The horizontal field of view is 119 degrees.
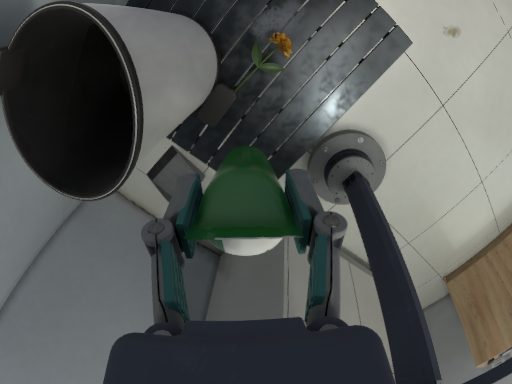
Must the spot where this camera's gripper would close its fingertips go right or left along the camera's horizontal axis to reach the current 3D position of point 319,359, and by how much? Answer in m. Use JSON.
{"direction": "right", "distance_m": 0.021}

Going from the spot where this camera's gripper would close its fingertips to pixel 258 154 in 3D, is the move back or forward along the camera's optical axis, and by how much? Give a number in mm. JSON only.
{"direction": "forward", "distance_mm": 63}

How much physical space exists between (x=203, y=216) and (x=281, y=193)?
42mm

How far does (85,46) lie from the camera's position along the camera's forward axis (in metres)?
0.309

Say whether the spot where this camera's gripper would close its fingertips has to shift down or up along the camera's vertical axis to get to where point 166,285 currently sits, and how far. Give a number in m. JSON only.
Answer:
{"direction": "down", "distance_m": 0.027}

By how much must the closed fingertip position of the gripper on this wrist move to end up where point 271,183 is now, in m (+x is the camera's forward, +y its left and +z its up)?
(-0.008, -0.015, 0.010)

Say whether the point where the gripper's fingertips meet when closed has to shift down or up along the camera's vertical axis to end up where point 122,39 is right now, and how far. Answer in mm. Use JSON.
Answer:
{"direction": "up", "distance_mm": 143}

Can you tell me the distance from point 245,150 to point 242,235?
11.7cm

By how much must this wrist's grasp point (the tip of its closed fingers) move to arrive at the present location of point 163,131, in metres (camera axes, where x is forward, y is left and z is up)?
(0.157, 0.111, 0.082)

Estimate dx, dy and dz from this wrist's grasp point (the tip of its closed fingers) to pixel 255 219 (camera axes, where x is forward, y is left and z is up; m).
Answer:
(-0.018, -0.007, -0.008)

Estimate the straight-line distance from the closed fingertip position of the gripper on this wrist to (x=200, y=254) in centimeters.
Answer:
133.3

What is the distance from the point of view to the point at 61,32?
221mm

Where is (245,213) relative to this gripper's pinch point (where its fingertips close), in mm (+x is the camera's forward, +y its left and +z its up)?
(-17, -2, -5)

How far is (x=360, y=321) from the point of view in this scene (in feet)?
2.974

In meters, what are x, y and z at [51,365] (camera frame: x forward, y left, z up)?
(0.515, 0.749, -0.635)

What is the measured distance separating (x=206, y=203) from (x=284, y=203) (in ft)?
0.130

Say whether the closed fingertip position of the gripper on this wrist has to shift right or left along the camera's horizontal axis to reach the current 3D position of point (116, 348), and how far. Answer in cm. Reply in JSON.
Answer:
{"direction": "left", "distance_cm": 2.7}

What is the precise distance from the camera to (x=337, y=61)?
1.482 feet

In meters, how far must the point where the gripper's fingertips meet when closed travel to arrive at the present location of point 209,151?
0.491

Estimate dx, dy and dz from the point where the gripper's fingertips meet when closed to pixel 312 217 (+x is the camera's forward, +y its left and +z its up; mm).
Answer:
(-24, -33, -7)
